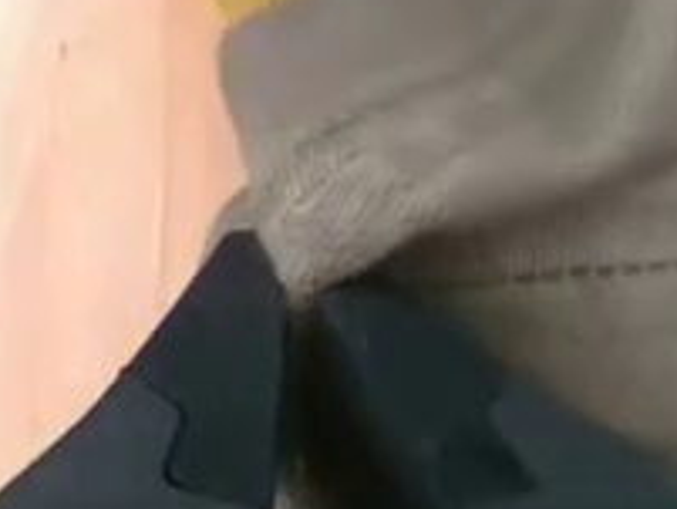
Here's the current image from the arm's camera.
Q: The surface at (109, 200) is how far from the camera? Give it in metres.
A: approx. 0.40 m
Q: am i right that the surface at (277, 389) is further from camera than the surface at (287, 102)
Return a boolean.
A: false
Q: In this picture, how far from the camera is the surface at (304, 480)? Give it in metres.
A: approx. 0.10 m
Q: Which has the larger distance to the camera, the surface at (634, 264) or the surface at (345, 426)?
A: the surface at (634, 264)
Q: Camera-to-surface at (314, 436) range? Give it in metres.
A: approx. 0.09 m
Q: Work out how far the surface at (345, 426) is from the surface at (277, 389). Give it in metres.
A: approx. 0.01 m
